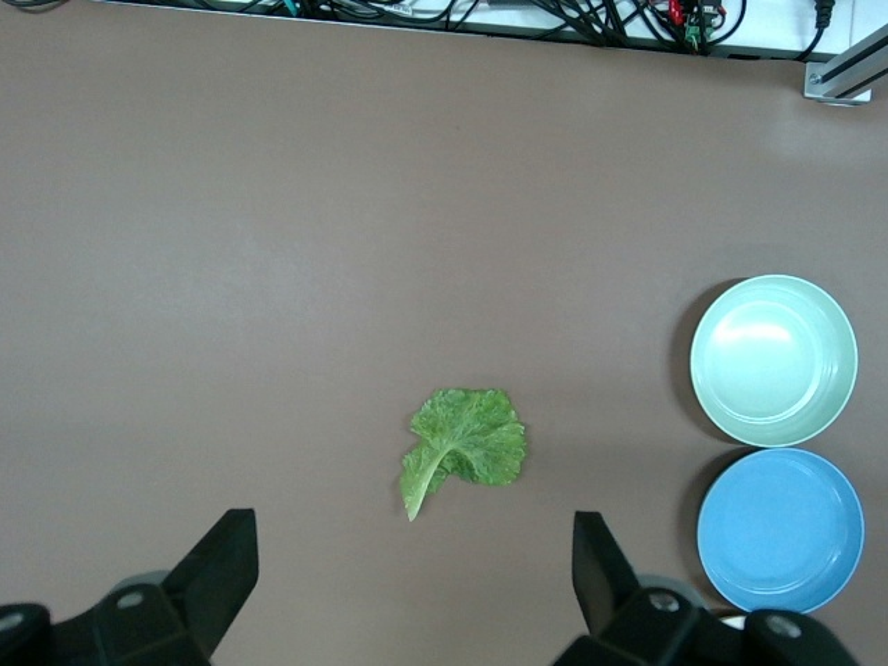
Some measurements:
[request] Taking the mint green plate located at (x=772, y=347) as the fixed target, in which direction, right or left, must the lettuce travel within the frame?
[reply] right
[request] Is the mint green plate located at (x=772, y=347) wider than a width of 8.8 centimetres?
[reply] yep
